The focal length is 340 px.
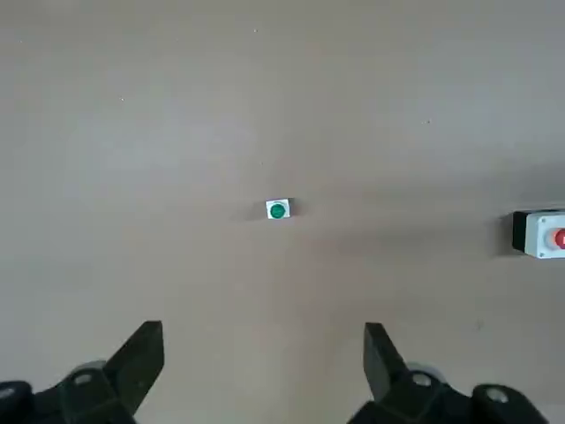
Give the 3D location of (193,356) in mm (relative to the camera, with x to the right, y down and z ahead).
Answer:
(-175, 271, 663)

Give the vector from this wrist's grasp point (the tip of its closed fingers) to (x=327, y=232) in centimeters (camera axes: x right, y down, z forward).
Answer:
(8.6, -2.2, 46.5)

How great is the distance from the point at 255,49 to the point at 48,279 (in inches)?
22.38

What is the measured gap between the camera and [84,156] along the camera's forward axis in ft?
1.985

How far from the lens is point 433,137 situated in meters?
0.590

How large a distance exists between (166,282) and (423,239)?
480 millimetres

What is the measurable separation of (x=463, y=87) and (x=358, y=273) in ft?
1.211

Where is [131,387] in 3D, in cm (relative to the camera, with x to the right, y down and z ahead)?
(-5.3, 5.9, 11.8)

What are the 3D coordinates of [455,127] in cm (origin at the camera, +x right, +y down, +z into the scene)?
(29.5, -15.4, 58.7)

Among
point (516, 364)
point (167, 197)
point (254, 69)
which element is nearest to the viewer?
point (254, 69)

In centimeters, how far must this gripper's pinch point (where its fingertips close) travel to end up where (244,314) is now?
51.4

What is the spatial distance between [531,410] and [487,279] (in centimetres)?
63.3

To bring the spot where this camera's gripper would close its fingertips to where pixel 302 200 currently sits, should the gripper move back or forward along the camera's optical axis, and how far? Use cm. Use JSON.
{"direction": "forward", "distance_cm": 45.6}

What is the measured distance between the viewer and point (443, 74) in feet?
1.880

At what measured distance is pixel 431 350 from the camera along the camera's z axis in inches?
25.70

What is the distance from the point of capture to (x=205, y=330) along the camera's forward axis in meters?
0.654

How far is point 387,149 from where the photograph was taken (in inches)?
23.43

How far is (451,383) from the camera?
2.175 ft

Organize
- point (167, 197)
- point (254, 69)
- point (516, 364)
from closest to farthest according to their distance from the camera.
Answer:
point (254, 69) < point (167, 197) < point (516, 364)

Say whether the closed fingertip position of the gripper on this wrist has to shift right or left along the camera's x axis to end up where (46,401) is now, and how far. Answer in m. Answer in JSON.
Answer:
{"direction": "left", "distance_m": 0.059}

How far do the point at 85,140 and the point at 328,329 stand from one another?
561mm

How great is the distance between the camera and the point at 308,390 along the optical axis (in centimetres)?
67.1

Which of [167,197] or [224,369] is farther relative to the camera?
[224,369]

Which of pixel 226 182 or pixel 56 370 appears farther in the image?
pixel 56 370

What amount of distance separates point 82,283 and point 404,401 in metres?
0.697

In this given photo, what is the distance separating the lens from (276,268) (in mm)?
633

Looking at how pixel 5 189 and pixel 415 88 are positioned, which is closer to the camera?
pixel 415 88
